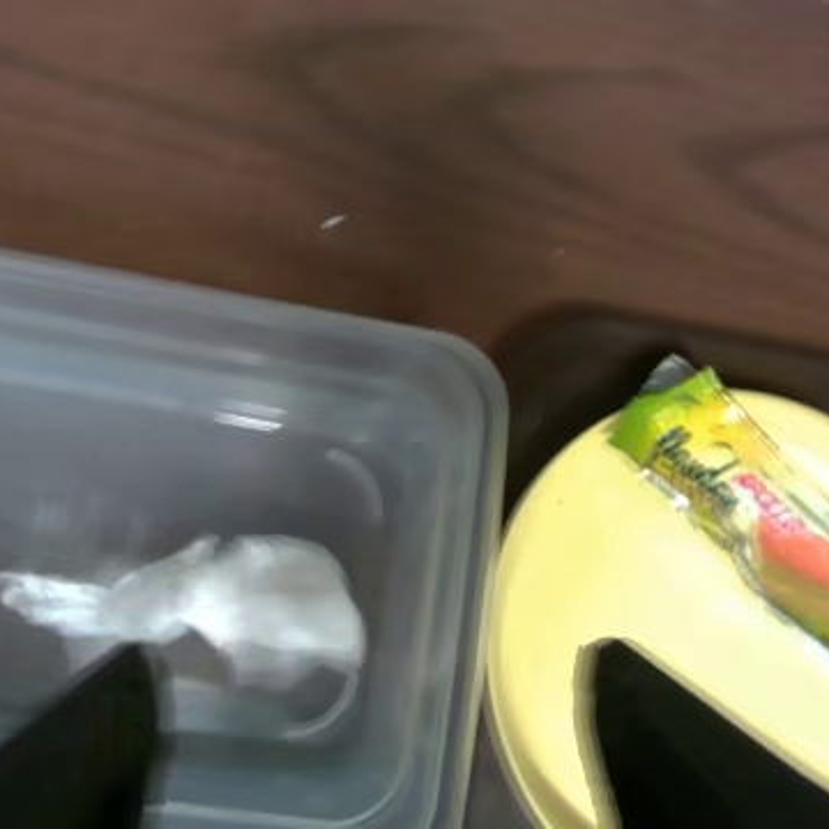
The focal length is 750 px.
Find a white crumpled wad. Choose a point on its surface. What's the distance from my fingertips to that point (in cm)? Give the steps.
Where the fingertips would meet: at (360, 680), depth ~ 9.5 cm
White crumpled wad: at (238, 611), depth ~ 26.0 cm
Forward = object depth - fingertip depth = 26.0 - 9.5 = 16.5 cm
Right of the fingertips ~ -4.4 cm
Down from the fingertips ~ 3.4 cm
Distance = sqrt(forward**2 + right**2 + down**2) = sqrt(16.5**2 + (-4.4)**2 + 3.4**2) = 17.4 cm
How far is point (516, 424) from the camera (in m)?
0.288
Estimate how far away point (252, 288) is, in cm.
29.3
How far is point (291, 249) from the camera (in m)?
0.299
